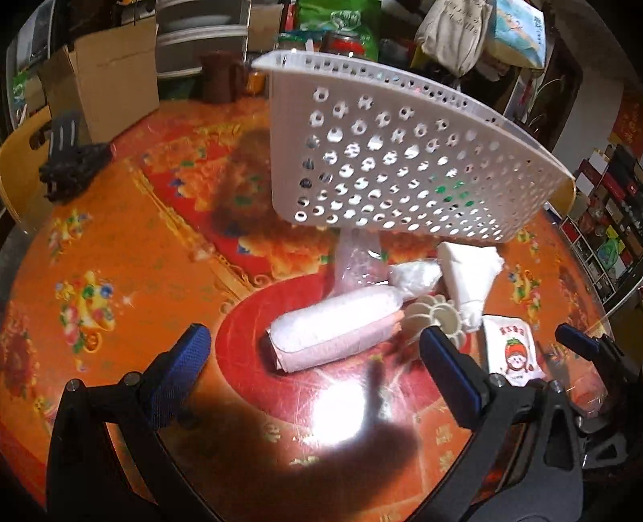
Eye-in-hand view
> What's the depth of the white perforated basket at 402,160 in this frame, in millimeters? Answer in JSON.
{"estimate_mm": 134}
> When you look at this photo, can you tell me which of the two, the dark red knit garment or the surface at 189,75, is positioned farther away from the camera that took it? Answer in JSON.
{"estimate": null}
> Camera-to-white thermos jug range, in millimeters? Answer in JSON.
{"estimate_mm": null}
> From the camera, how far is the ribbed beige ball, in millimeters? Answer in JSON.
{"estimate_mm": 130}
